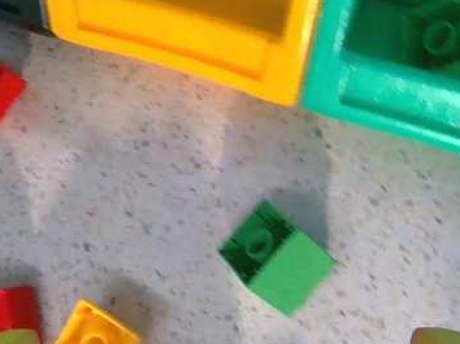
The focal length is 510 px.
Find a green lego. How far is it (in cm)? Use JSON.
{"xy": [276, 256], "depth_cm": 19.8}
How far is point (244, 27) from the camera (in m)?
0.205
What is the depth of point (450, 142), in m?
0.193
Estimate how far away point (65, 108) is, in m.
0.266
